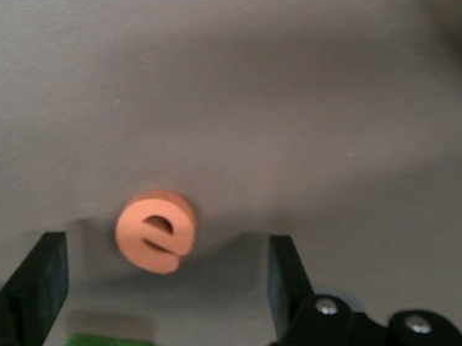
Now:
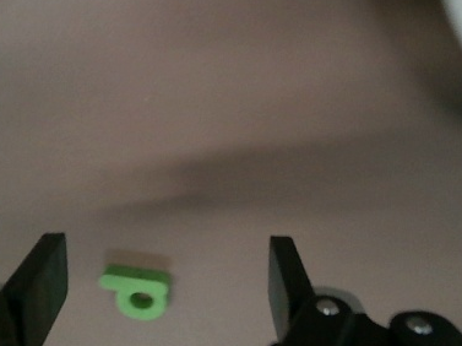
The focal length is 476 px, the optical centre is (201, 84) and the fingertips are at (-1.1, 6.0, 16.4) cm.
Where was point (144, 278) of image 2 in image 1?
out of view
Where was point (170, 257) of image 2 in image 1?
[154, 320]
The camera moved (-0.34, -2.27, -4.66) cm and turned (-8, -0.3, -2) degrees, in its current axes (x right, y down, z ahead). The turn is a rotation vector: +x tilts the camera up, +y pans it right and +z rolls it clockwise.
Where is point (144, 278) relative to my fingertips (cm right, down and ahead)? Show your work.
In image 1: out of view, so can't triangulate
Depth by eye ≈ 22.0 cm
Right of the camera = (x − centre x) × depth ÷ focal length = (144 − 201) × 22.0 ÷ 476 = -2.6 cm
Down from the camera = (y − centre y) × depth ÷ focal length = (278 − 84) × 22.0 ÷ 476 = 9.0 cm
Offset = (right, down, depth) − fingertips = (-2.6, 9.0, 22.0) − (-1.1, 6.0, 16.4) = (-1.5, 3.0, 5.6) cm
Would the fingertips close on that exact spot? no
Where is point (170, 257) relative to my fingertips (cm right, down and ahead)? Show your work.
In image 1: (154, 320)
Lens distortion: small
With the camera's turn undone = (154, 320) rotated by (8, 0.3, 2) degrees = (152, 240)
Parallax in x = 152 − 170 = -18 px
Pixels from centre = 152 − 201 = -49 px
Depth = (focal length × move right − pixels from centre × move ahead) ÷ parallax = (476 × (-0.34) − (-49) × (-4.66)) ÷ (-18) = (-161.84 − 228.34) ÷ (-18) = -390.18 ÷ (-18) = 21.7 cm
Right of the camera = (x − centre x) × depth ÷ focal length = (170 − 201) × 21.7 ÷ 476 = -1.4 cm
Down from the camera = (y − centre y) × depth ÷ focal length = (257 − 84) × 21.7 ÷ 476 = 7.9 cm
Offset = (right, down, depth) − fingertips = (-1.4, 7.9, 21.7) − (-1.1, 6.0, 16.4) = (-0.3, 1.9, 5.3) cm
Would the fingertips close on that exact spot? no
